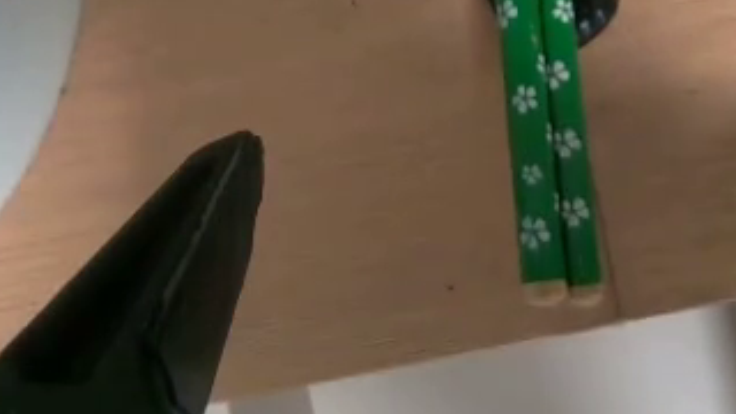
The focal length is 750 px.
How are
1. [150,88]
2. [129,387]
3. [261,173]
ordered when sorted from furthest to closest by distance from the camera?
[150,88] > [261,173] > [129,387]

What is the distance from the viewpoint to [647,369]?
1.682 ft

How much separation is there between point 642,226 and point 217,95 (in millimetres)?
96

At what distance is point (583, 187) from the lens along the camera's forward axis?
135 millimetres

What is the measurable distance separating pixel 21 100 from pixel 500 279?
10.8 cm

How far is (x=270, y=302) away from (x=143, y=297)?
0.077 meters

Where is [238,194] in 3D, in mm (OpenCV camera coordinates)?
(-19, -2, 118)

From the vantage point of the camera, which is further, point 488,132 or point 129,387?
point 488,132

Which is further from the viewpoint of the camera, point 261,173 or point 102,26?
point 102,26

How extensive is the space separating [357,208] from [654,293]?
0.064 meters

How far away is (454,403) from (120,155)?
41.9cm

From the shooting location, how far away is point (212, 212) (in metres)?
0.106

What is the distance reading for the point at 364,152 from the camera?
0.534ft

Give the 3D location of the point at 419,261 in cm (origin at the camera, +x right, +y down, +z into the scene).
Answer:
(1.1, 1.1, 15.9)

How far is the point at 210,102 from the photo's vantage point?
0.172 m

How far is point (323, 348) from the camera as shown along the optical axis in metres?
0.164

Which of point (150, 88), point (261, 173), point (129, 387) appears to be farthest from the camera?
point (150, 88)

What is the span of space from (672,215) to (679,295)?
17 millimetres

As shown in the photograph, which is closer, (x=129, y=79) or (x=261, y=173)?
(x=261, y=173)

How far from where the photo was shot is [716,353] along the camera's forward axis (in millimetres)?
500

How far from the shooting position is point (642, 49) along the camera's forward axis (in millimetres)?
149

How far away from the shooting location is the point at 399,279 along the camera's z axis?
16.0 cm

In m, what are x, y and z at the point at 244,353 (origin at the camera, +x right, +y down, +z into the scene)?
(-0.025, 0.031, 0.167)
